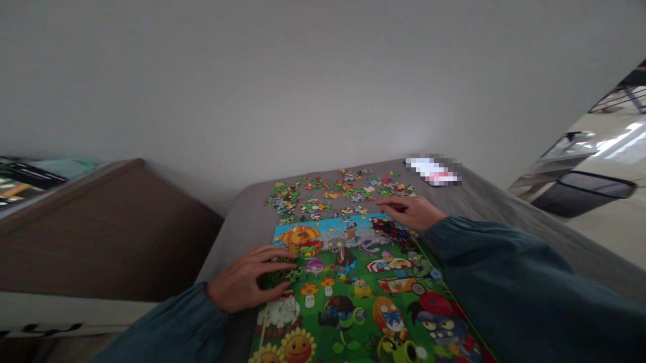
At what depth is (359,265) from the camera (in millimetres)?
285

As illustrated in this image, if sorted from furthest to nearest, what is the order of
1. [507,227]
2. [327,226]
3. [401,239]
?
[327,226] → [401,239] → [507,227]

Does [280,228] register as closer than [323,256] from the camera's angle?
No

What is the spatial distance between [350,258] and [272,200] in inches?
11.27

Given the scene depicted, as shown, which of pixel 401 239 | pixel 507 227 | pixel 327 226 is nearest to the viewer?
pixel 507 227

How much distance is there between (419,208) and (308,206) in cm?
25.9

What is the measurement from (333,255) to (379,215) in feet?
0.497

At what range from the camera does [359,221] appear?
1.211ft

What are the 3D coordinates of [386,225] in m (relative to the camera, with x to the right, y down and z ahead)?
(0.127, 0.126, 0.352)

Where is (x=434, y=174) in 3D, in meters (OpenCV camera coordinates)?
(0.310, -0.029, 0.469)

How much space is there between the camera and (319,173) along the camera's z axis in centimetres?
55.5

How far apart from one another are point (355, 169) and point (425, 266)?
37.5 cm

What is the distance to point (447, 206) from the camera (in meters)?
0.373

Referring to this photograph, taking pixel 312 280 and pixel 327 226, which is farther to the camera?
pixel 327 226

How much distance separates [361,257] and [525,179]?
158.8 centimetres

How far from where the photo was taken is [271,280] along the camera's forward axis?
283mm

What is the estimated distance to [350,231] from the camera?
1.143ft

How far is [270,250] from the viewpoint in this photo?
0.938 ft

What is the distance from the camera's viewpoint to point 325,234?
351 millimetres

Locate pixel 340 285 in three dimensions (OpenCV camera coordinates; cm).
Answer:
(2.0, 22.4, 26.3)

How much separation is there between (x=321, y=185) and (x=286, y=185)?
0.374 feet

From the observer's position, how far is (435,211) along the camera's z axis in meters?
0.273
